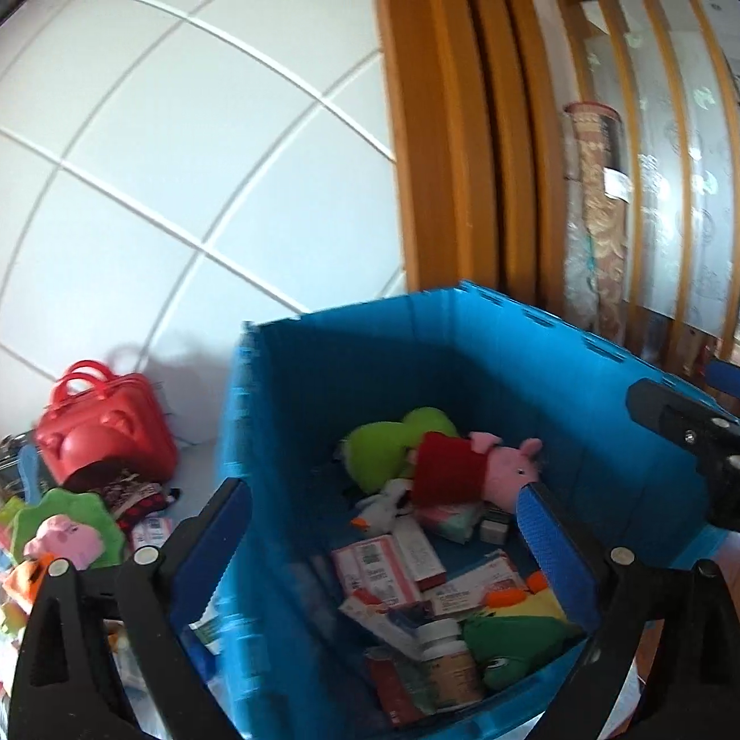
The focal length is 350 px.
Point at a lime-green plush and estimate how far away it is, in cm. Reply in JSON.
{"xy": [382, 450], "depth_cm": 54.0}
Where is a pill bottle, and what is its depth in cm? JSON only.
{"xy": [448, 654], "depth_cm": 25.5}
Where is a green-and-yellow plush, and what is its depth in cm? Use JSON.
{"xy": [518, 632], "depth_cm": 24.6}
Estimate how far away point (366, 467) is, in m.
0.540
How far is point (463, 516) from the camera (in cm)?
45.3
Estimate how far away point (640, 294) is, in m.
1.030
